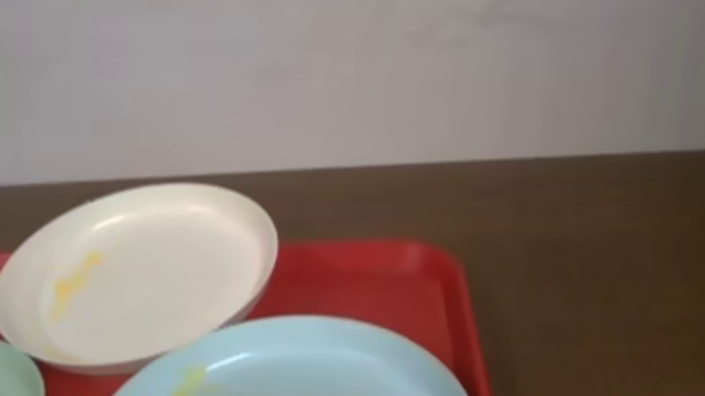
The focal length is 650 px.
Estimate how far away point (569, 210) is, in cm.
51.8
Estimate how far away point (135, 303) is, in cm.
43.2
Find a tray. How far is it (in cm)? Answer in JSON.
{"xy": [474, 361], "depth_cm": 34.8}
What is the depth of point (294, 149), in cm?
62.7
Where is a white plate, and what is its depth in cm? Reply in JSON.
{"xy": [135, 274], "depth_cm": 45.5}
